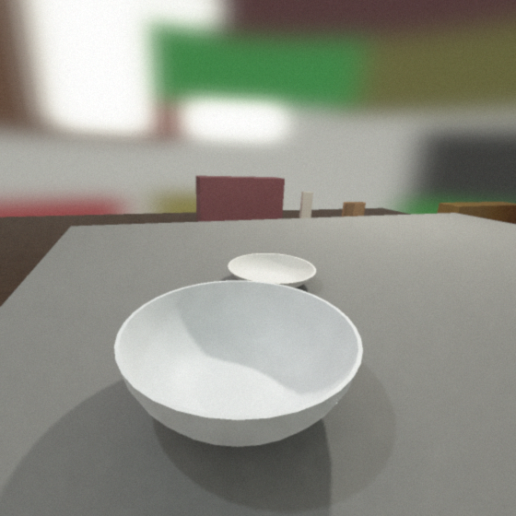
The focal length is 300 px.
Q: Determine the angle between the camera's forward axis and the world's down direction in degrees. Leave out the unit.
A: 72
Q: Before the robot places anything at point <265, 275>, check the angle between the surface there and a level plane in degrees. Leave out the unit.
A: 2
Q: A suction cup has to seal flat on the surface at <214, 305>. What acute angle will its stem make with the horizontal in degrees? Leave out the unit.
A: 25
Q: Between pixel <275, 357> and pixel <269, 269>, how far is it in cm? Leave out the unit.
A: 26.3
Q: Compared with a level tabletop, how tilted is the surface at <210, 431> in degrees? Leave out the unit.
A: 72
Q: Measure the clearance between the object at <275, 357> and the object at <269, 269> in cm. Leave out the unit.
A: 9.1
